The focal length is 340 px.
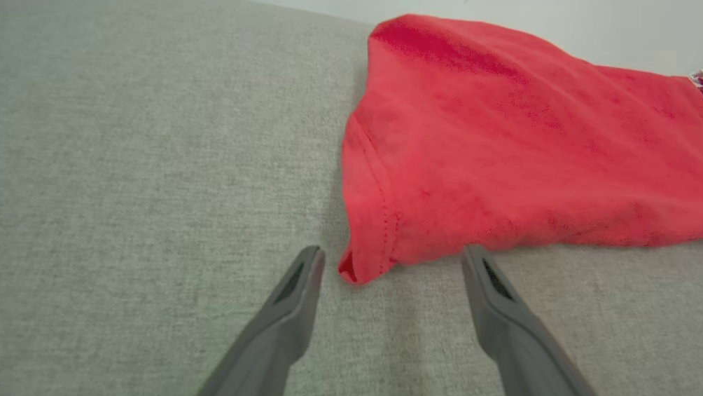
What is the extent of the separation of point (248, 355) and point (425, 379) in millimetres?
69

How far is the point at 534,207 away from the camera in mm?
144

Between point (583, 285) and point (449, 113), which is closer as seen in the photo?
point (583, 285)

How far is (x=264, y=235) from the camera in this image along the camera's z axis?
0.441 ft

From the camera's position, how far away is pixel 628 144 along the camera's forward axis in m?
0.211

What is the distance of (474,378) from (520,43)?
23.9cm

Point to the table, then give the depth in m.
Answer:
[113,172], 0.145 m

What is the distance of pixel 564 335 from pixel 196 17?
31.0 centimetres

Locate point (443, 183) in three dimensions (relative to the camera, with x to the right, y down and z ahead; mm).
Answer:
(36, -6, 132)

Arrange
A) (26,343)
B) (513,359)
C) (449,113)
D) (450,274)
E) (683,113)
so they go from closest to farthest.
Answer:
(513,359) < (26,343) < (450,274) < (449,113) < (683,113)

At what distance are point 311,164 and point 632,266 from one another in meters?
0.174

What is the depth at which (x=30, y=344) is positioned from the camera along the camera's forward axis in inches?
3.96

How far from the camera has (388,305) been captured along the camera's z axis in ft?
0.404

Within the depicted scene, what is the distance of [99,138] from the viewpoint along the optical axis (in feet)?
0.514

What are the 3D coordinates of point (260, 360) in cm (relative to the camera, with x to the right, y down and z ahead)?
(-1.8, 3.2, 6.7)

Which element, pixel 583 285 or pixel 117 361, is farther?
pixel 583 285

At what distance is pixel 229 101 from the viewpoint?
0.190 meters

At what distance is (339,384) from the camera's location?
0.104m
